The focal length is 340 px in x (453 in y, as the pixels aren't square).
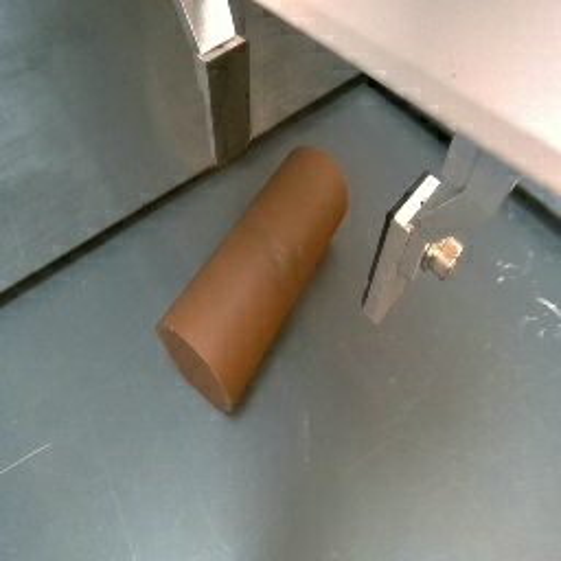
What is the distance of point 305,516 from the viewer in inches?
5.26

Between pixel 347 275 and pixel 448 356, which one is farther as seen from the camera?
pixel 347 275

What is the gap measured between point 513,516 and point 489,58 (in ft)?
0.443

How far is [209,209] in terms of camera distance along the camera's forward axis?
21.1 centimetres

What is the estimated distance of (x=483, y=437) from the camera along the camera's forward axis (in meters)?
0.147

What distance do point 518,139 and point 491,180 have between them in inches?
1.12

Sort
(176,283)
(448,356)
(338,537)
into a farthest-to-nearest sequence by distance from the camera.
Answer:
(176,283) > (448,356) > (338,537)

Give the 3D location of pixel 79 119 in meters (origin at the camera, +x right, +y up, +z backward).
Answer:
(-0.105, 0.066, -0.184)

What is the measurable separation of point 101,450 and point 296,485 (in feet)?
0.274

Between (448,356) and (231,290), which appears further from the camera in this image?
(448,356)

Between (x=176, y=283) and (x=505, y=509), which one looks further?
(x=176, y=283)

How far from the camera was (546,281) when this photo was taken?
185 millimetres

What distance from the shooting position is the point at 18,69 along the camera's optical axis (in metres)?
0.170

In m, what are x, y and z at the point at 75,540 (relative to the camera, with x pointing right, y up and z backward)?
(-0.076, -0.074, -0.130)

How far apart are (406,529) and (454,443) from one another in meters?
0.036

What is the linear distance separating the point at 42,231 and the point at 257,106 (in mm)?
140

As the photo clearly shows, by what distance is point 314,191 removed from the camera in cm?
16.5

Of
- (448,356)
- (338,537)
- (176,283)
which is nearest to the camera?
(338,537)

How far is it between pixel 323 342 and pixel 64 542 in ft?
0.403

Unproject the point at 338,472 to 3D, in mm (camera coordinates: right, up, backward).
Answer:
(27, -59, -141)

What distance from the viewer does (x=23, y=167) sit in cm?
17.4

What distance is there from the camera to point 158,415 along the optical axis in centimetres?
15.2

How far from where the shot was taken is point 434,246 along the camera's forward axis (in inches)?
4.04
